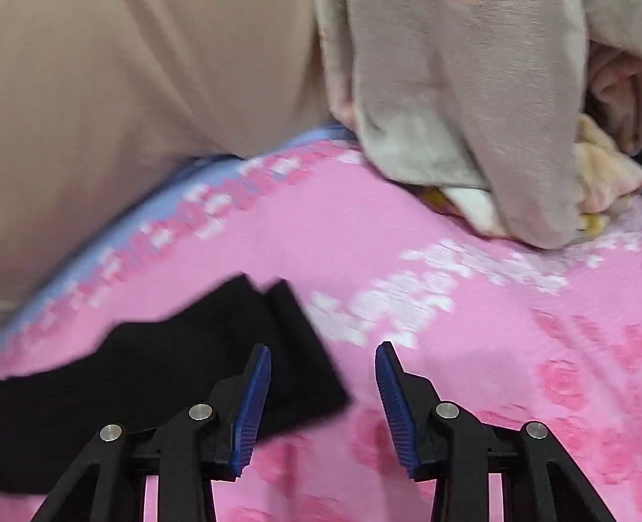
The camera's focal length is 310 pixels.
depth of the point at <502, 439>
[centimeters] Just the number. 6.5
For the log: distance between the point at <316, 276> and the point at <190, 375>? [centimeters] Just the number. 13.0
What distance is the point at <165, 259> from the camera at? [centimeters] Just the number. 35.8
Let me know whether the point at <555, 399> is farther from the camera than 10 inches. nope
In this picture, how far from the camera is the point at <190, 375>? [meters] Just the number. 0.215
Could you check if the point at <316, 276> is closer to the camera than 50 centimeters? yep
